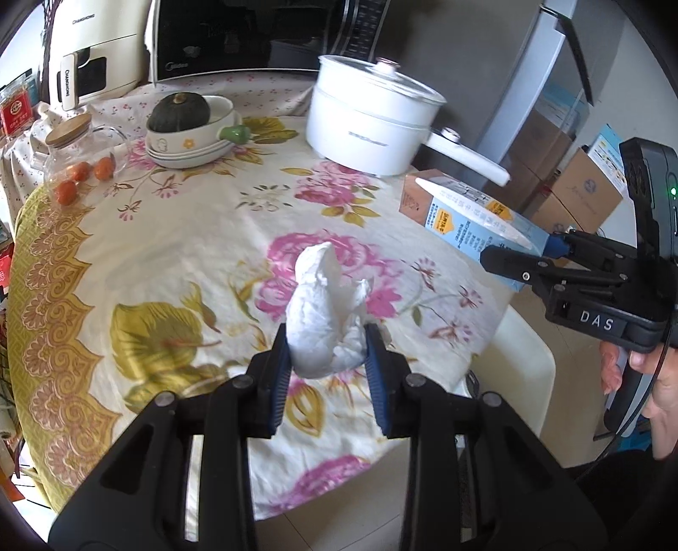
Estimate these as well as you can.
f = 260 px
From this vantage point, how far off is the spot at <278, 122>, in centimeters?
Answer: 48.7 cm.
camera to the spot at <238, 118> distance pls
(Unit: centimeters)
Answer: 37.2 cm.
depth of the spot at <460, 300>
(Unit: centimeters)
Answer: 30.9 cm.
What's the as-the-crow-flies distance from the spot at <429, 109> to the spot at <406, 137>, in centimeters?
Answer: 6.2 cm.
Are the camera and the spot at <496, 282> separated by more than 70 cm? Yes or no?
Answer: No.
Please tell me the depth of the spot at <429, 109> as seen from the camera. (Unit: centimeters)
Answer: 33.7 cm.
